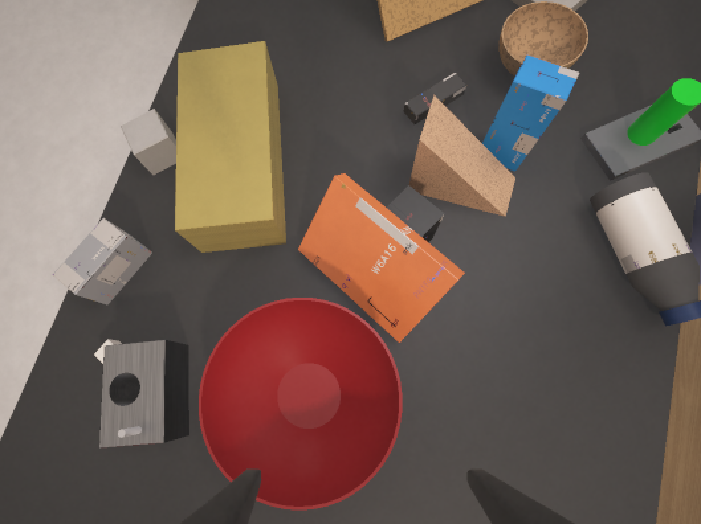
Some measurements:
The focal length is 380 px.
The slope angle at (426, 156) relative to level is 89 degrees.
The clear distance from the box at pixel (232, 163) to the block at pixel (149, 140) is 0.8 inches.
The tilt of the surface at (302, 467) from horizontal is 48 degrees.
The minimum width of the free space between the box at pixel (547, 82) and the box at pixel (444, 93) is 2.2 inches.
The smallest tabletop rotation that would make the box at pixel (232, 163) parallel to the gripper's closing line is 86 degrees.
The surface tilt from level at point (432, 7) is 50 degrees.
